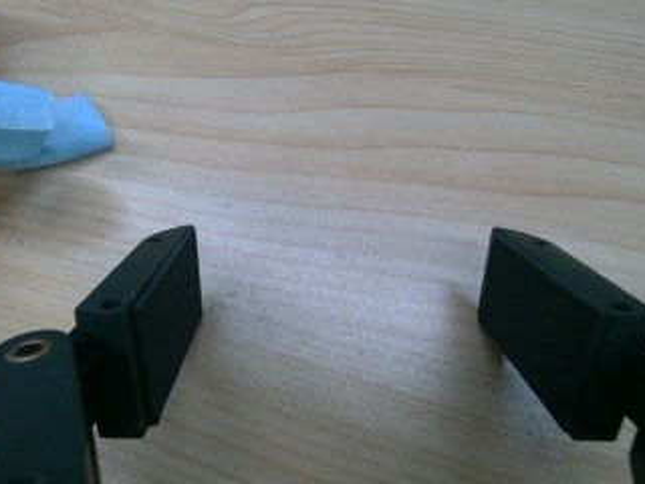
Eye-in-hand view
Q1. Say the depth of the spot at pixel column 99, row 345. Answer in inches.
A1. 2.5

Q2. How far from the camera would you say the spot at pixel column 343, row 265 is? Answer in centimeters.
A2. 11.1

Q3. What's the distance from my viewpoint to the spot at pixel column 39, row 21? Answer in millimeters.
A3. 152

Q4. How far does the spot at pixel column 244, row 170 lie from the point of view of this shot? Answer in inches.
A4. 4.9

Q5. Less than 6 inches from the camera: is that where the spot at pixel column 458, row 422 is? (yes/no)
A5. Yes

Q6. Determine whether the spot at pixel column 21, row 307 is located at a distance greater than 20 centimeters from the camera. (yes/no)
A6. No

